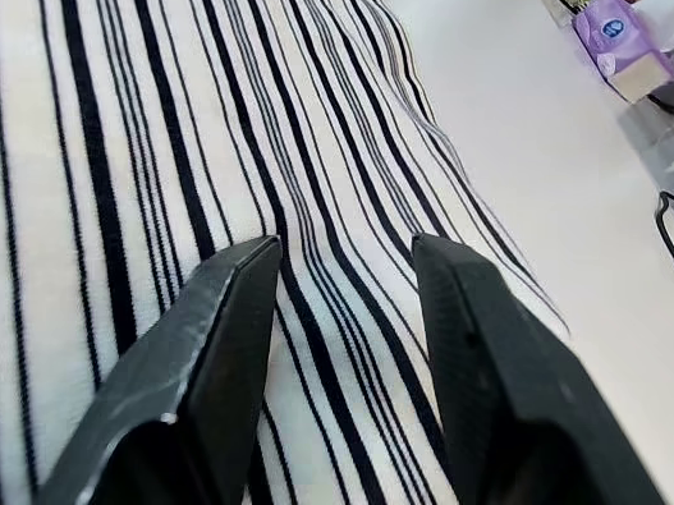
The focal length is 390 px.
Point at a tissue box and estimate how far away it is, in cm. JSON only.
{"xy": [629, 63], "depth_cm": 50.8}
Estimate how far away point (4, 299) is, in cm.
6.9
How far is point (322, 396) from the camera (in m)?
0.10
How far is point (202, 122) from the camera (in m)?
0.11
